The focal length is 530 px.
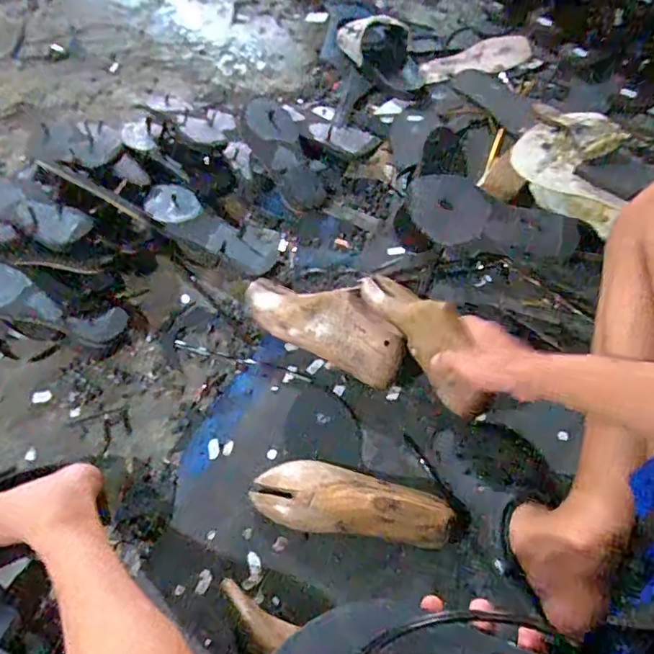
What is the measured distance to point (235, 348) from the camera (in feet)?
2.436

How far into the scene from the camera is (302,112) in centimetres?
92.0

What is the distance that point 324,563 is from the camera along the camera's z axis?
57.8 cm

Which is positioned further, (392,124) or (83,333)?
(392,124)

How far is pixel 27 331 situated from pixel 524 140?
740 millimetres

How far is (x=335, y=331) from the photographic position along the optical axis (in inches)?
26.16

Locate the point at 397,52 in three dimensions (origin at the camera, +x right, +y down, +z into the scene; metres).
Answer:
(0.130, -0.502, 0.966)

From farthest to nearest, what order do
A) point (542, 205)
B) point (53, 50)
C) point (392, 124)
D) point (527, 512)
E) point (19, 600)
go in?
1. point (53, 50)
2. point (392, 124)
3. point (542, 205)
4. point (19, 600)
5. point (527, 512)

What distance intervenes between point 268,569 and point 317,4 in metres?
1.065

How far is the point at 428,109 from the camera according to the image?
895 millimetres

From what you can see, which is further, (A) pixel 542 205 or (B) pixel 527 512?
(A) pixel 542 205

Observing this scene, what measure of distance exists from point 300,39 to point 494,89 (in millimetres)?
392

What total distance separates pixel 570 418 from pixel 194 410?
0.466 meters

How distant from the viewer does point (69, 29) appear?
3.650 feet

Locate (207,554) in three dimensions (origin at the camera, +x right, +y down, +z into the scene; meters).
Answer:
(-0.139, 0.265, 0.615)

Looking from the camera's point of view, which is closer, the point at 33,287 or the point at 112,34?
the point at 33,287

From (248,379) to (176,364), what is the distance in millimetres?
109

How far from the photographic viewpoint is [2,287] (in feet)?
2.350

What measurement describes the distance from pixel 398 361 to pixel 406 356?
0.036ft

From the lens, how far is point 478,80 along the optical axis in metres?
0.931

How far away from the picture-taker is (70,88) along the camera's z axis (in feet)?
3.434

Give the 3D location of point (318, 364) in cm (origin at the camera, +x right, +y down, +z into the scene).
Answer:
(-1.1, 4.9, 70.1)

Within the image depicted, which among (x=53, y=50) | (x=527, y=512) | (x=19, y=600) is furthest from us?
(x=53, y=50)
